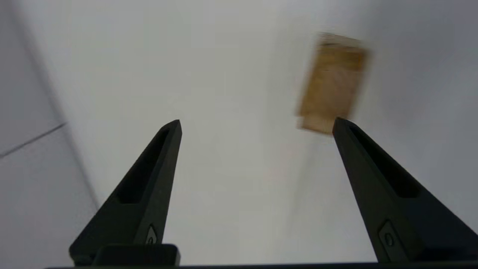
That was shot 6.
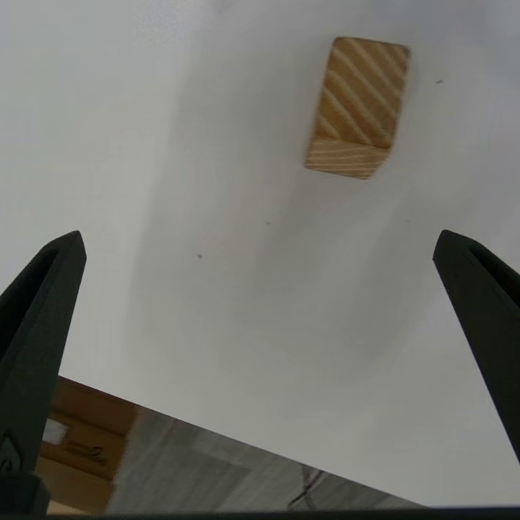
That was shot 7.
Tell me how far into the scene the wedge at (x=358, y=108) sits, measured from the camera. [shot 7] about 15 cm
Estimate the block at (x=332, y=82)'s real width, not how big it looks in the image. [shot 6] about 3 cm
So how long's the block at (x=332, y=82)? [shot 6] about 7 cm
